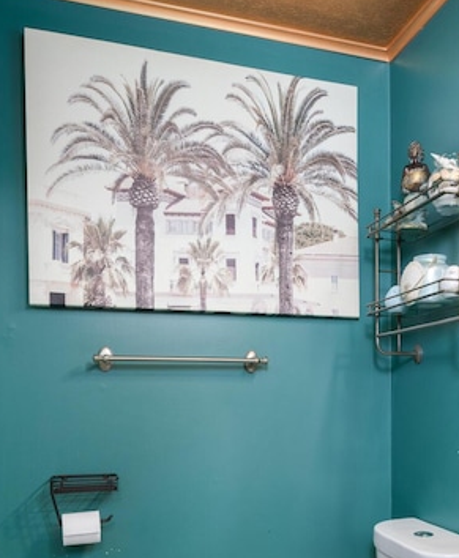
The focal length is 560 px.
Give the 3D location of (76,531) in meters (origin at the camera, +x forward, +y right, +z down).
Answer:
(1.57, -0.45, 0.74)

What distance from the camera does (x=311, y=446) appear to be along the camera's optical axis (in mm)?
1880

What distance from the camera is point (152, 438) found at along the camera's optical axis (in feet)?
5.83

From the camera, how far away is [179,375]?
1.83m

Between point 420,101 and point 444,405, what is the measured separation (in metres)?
1.02

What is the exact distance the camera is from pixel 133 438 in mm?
1767

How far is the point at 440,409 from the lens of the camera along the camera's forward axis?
168 cm

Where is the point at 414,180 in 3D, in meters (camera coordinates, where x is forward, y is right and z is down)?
(1.74, 0.56, -0.28)

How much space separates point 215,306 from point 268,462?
0.56 m

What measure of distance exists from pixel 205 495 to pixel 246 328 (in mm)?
576

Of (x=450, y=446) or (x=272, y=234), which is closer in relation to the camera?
(x=450, y=446)

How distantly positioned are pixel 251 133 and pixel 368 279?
0.64 m

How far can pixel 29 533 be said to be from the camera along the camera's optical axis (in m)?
1.65

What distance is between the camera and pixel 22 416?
68.0 inches

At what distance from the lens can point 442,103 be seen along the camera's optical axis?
1850 mm

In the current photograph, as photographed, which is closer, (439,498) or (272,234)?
(439,498)

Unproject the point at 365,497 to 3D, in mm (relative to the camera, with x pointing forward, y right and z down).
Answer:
(1883, 490, 791)

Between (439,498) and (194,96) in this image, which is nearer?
(439,498)

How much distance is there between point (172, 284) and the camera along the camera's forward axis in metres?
1.86

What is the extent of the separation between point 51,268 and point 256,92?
2.94 ft

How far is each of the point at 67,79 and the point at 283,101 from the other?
27.0 inches
